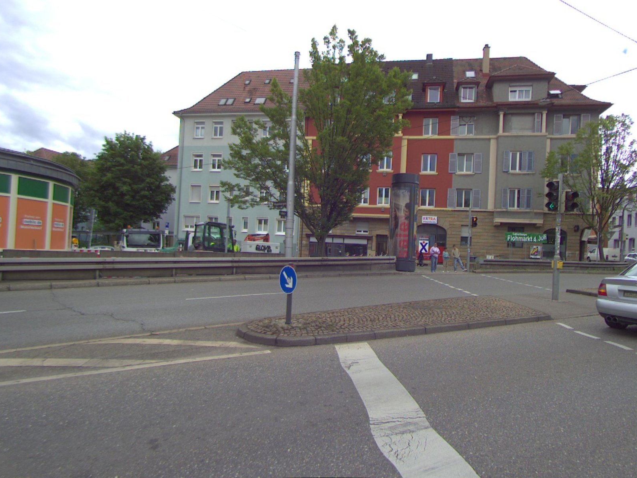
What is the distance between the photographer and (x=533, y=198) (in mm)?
34274

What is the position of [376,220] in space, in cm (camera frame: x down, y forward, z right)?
(-168, 3805, 572)

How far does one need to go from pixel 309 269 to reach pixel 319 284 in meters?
3.62

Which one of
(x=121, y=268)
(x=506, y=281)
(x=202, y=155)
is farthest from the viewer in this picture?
(x=202, y=155)

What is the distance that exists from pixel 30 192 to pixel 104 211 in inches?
1303

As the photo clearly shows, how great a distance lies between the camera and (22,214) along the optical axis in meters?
12.3

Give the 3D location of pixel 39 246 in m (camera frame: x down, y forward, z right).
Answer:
(0.20, 10.64, -7.42)

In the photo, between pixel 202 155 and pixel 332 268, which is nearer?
pixel 332 268

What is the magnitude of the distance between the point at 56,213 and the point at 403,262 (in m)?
14.7

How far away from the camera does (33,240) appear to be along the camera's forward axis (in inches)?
500

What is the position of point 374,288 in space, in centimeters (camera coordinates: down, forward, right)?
(143, 1187, 170)

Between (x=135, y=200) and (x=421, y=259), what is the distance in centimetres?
3056

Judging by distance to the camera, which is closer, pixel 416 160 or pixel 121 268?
pixel 121 268

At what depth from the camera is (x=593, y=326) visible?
707cm

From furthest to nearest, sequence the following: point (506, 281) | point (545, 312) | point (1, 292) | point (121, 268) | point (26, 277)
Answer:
point (506, 281) > point (121, 268) > point (26, 277) > point (1, 292) > point (545, 312)

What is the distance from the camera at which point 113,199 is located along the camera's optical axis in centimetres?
4313

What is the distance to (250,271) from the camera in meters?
14.2

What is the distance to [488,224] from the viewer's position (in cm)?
3576

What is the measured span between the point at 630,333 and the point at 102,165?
46.6 m

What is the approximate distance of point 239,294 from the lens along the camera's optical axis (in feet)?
32.1

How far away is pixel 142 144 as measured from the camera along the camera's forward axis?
44889mm

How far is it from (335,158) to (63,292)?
11.0m
